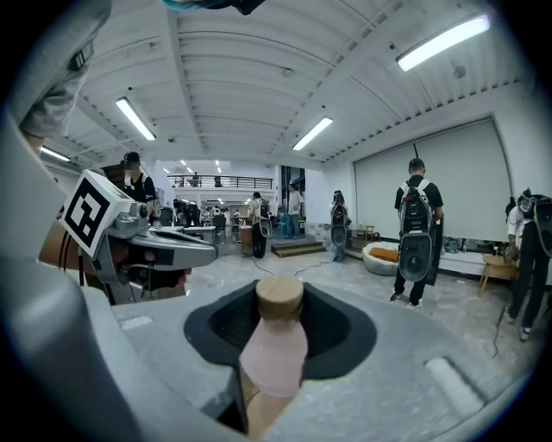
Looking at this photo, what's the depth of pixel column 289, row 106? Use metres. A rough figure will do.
1.9 m

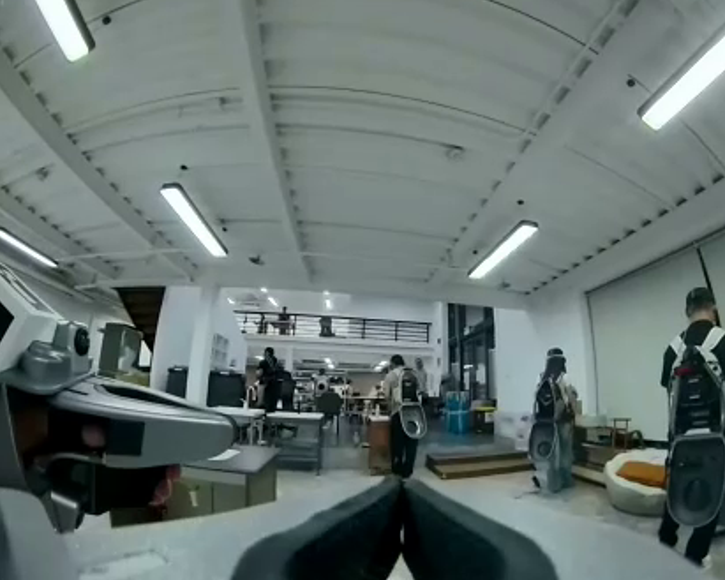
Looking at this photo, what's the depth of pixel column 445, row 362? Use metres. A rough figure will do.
6.6 m

